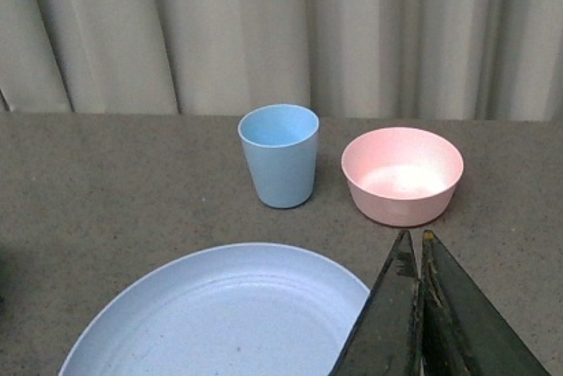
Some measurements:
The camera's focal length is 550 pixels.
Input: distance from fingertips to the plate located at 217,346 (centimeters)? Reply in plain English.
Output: About 34.5 centimetres.
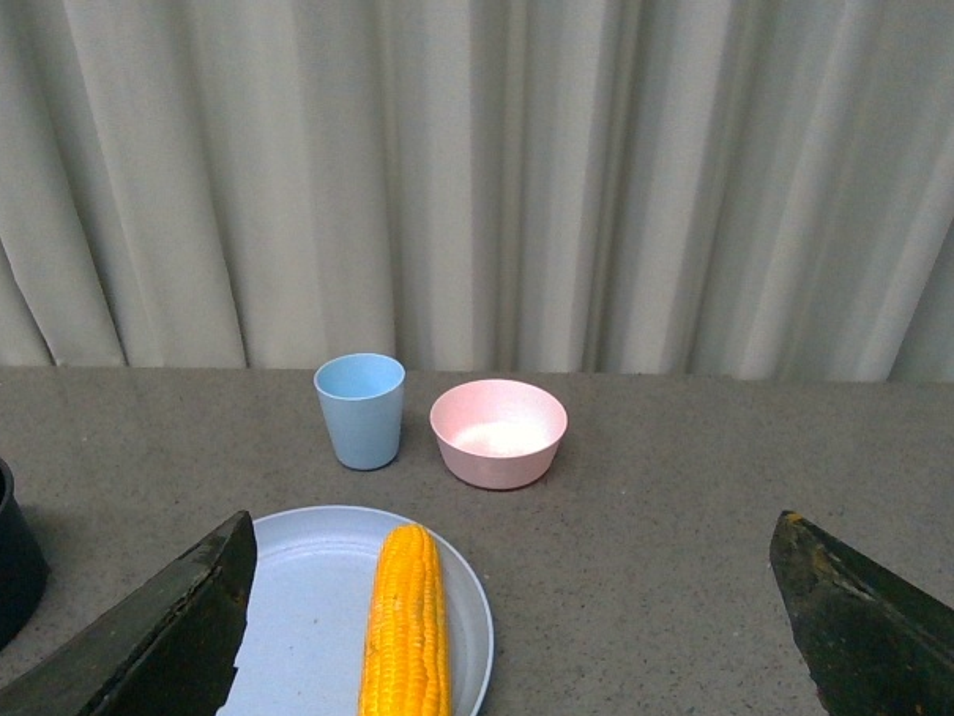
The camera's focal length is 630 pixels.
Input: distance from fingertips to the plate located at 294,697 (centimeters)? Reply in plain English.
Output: About 32.7 centimetres.
